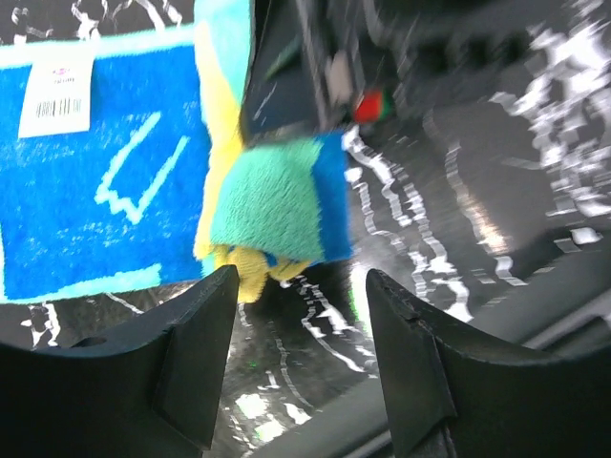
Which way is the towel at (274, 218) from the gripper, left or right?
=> Left
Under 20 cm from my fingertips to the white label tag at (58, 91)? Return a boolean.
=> True
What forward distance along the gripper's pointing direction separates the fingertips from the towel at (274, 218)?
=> 1.7 cm
